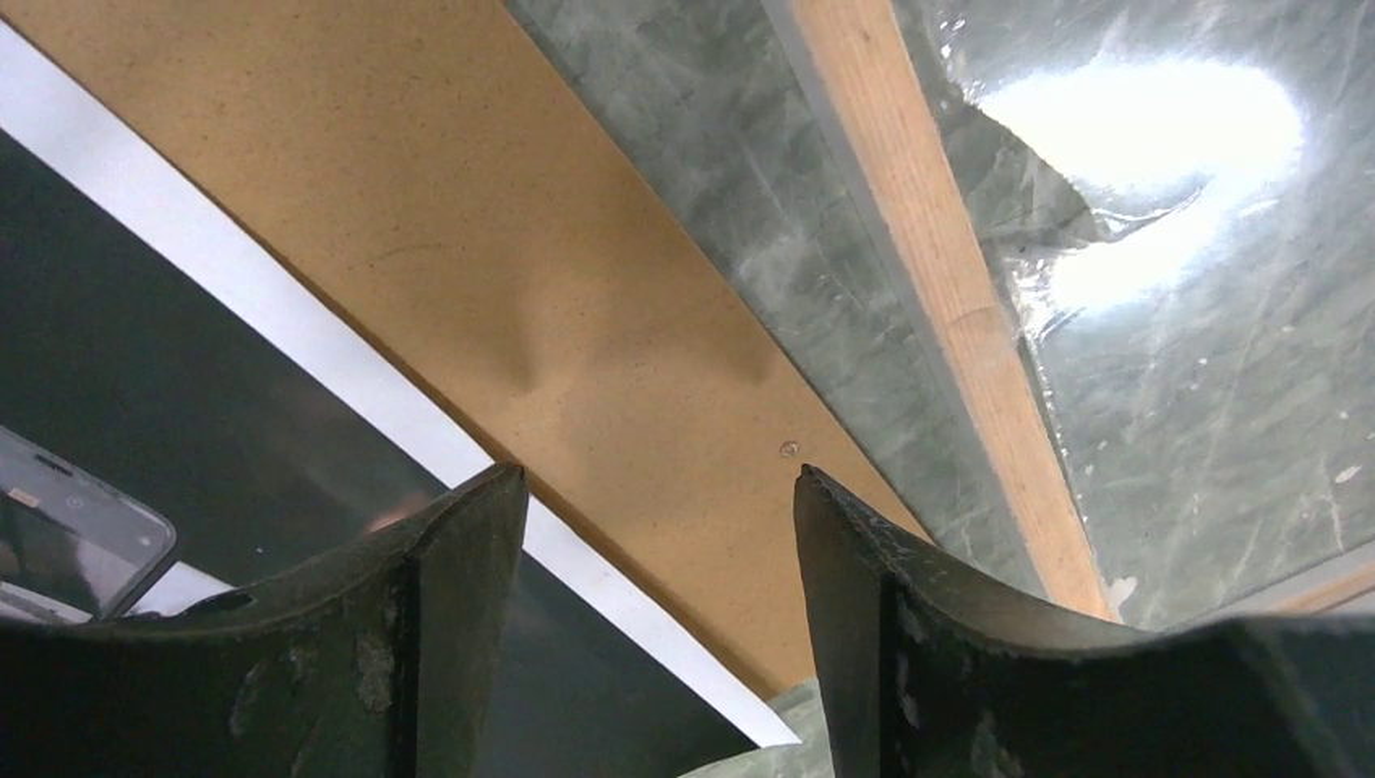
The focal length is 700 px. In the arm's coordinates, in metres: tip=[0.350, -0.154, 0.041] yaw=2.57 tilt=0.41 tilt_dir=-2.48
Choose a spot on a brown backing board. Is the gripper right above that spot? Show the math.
Brown backing board: at (380, 125)
Spot straight below the gripper: (645, 407)
Offset right in the picture ≈ -0.050 m
Offset up in the picture ≈ 0.067 m
Picture right, in the arm's axes = (cos(yaw), sin(yaw)) = (cos(2.57), sin(2.57)) = (-0.841, 0.541)
Picture up, in the arm's axes = (-sin(yaw), cos(yaw)) = (-0.541, -0.841)
Move = offset right · picture right + offset up · picture up = -0.050 · (-0.841, 0.541) + 0.067 · (-0.541, -0.841) = (0.006, -0.083) m
New position = tip + move = (0.350, -0.154) + (0.006, -0.083) = (0.356, -0.237) m
Distance to move = √(0.006² + (-0.083)²) = 0.083 m
Lined up (within 0.02 m)? 0.083 ≥ 0.02, so no
